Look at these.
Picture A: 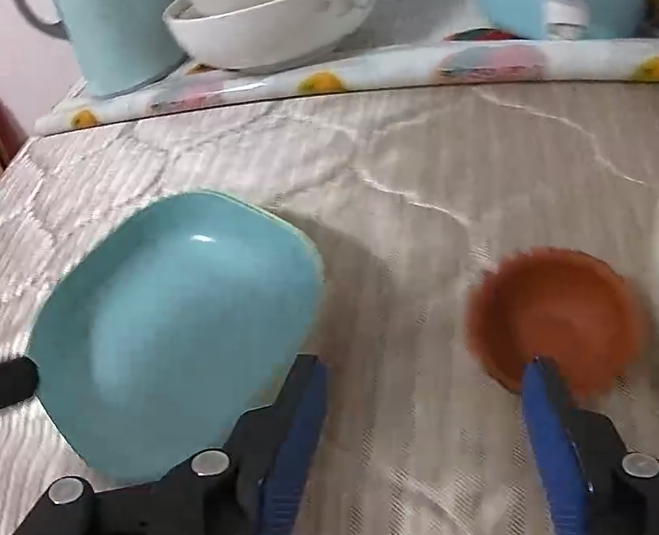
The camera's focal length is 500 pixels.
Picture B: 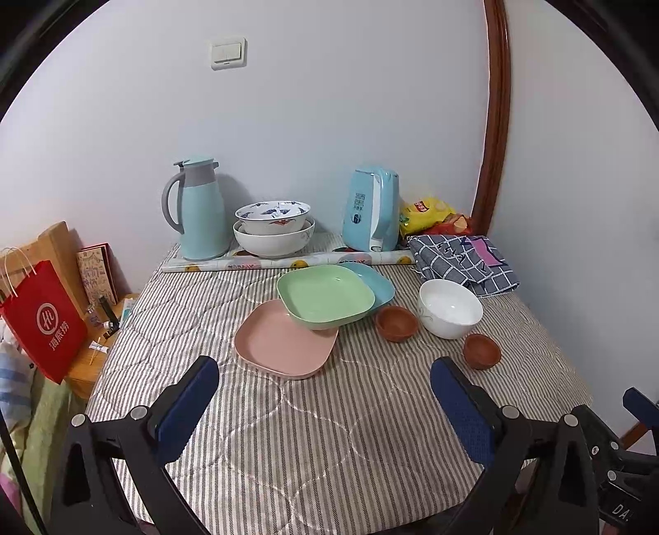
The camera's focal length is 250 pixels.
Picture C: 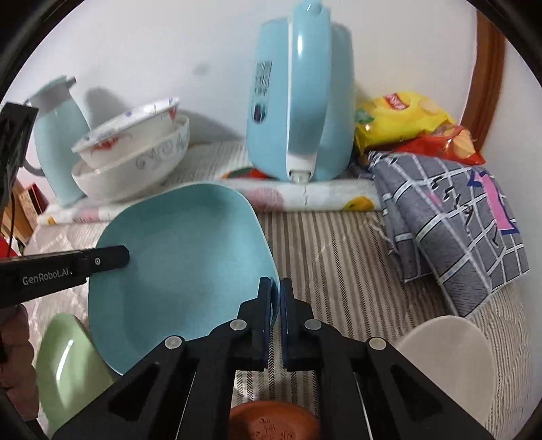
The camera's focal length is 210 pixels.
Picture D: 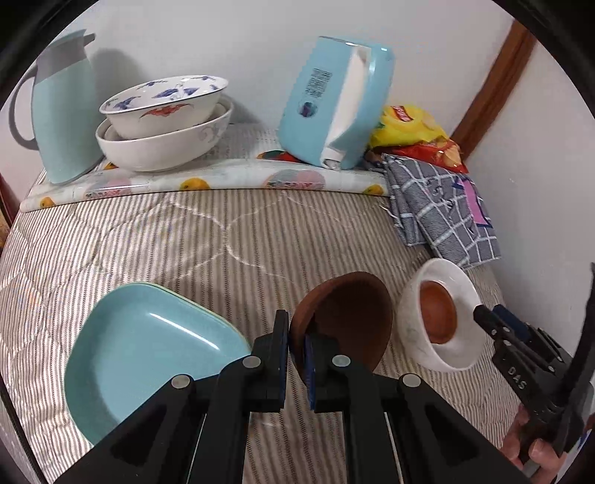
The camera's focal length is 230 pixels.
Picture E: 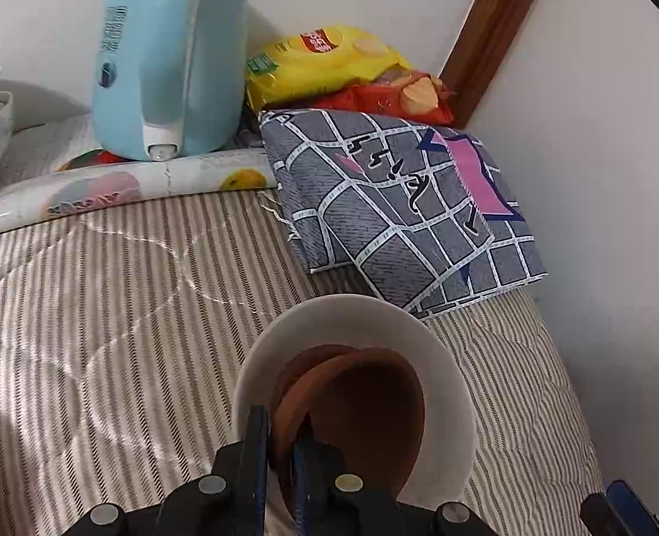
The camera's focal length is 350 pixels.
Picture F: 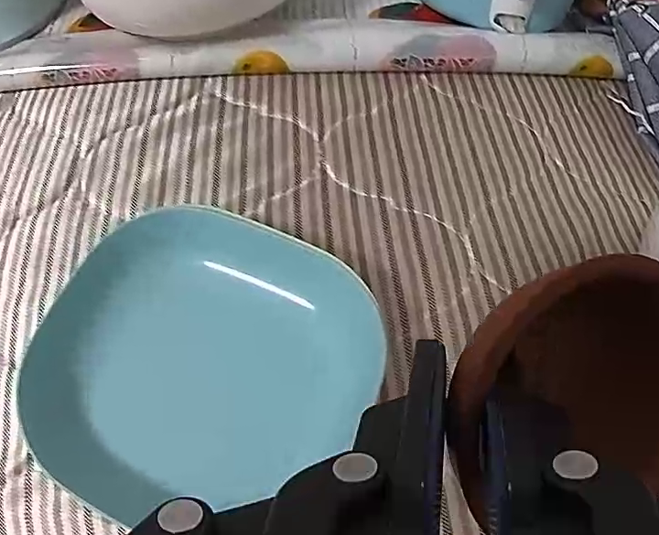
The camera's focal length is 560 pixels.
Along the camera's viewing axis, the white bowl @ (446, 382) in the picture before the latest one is 172 mm out.
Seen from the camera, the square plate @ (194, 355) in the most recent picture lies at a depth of 250 mm.
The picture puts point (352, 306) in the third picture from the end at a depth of 135 mm.
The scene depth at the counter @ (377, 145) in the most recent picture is 341 mm.
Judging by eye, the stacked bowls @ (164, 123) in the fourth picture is 187 mm from the camera.
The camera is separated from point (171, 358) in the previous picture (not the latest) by 180 mm.
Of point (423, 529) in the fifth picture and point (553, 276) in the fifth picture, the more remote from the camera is point (553, 276) in the fifth picture.
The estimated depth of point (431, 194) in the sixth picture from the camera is 322 mm.
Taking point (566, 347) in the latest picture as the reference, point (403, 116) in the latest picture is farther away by 225 mm.
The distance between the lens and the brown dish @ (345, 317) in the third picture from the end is 135 mm.
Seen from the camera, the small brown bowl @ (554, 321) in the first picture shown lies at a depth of 203 mm.
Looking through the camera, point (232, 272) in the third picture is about 156 mm away.
